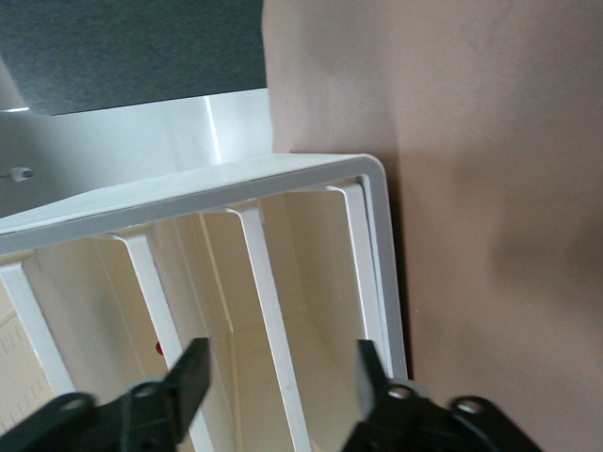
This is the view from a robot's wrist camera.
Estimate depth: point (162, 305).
22.0cm.
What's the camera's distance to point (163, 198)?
20.7cm.
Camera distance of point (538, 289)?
13.5cm.
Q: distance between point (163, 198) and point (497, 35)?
17.6cm.
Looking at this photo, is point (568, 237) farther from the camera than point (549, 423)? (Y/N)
N.
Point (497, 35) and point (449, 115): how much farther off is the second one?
3.6cm.
